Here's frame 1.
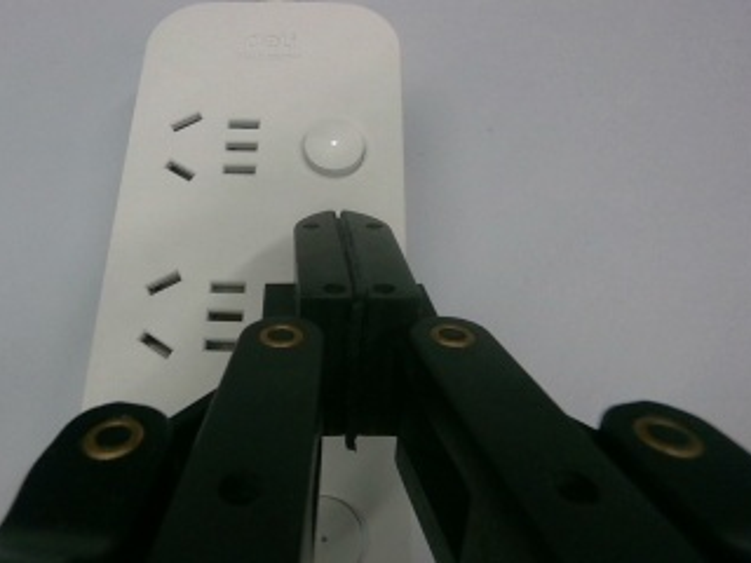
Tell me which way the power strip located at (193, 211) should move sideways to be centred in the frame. right
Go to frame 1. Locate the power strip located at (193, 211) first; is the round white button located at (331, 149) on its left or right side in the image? right
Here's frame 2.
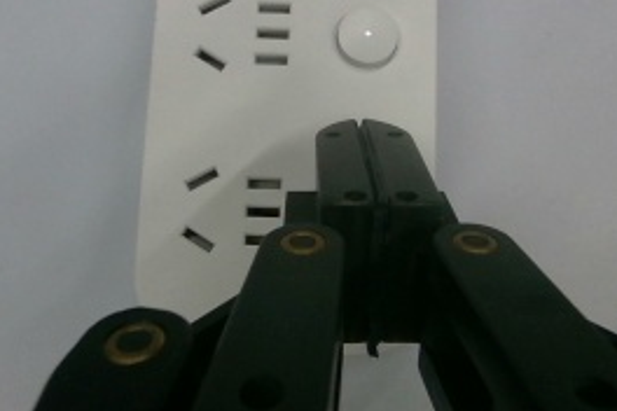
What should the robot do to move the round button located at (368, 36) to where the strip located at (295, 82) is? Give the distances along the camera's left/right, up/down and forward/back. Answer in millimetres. 18 mm to the left, 12 mm down and 1 mm back
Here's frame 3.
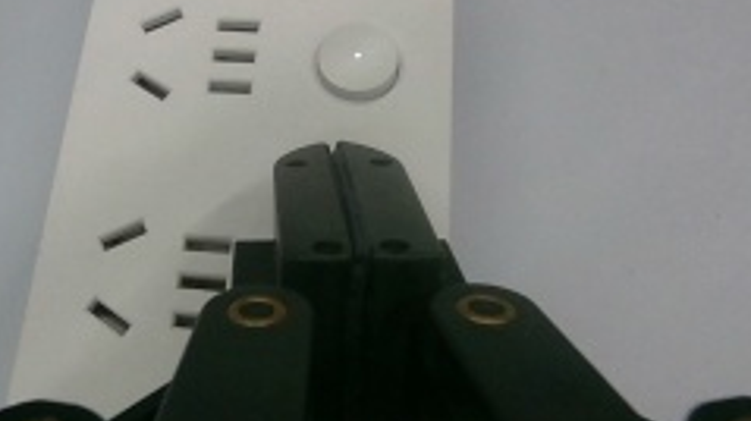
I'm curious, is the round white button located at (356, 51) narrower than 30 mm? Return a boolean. true
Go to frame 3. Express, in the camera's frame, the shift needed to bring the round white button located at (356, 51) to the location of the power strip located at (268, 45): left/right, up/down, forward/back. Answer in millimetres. 16 mm to the left, 2 mm up and 4 mm forward
